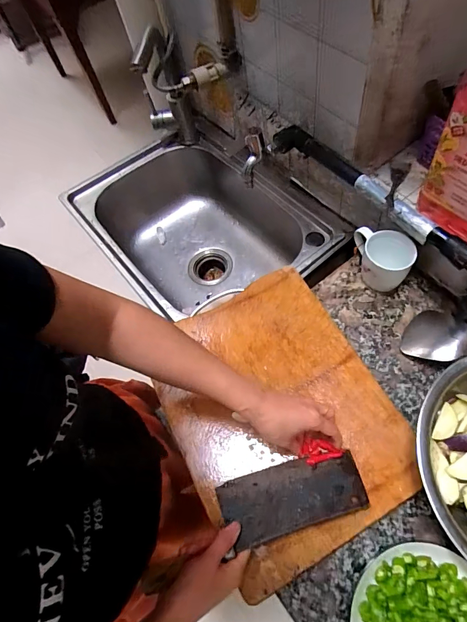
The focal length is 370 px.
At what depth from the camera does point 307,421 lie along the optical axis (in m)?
0.443

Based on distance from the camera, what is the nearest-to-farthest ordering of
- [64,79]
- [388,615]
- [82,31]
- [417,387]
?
1. [388,615]
2. [417,387]
3. [82,31]
4. [64,79]

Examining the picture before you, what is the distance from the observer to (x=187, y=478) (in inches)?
21.49

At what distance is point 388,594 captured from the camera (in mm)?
404

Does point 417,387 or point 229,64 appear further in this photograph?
point 229,64

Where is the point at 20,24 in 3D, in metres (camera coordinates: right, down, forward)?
(-1.110, -1.530, 2.082)

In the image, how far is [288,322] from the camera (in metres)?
0.580

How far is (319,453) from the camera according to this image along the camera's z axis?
48.7 centimetres

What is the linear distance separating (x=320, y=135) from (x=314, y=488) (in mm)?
541

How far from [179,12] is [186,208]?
1.325 ft

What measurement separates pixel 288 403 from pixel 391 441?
0.160 m

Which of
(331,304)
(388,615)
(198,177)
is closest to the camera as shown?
(388,615)

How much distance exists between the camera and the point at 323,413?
0.472 m

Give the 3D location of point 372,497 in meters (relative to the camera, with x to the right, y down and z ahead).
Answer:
(0.184, 0.241, 0.456)

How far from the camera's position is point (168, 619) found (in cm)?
37.7

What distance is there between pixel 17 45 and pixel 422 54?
99.65 inches

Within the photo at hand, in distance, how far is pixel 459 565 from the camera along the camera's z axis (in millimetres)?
406

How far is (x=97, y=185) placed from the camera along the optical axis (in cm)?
83.9

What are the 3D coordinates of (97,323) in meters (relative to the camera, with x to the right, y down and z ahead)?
(-0.132, 0.012, 0.386)

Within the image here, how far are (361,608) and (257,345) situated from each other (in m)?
0.352

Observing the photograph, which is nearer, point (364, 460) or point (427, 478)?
point (427, 478)

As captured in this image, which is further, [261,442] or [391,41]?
[261,442]

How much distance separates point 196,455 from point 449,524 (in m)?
0.324
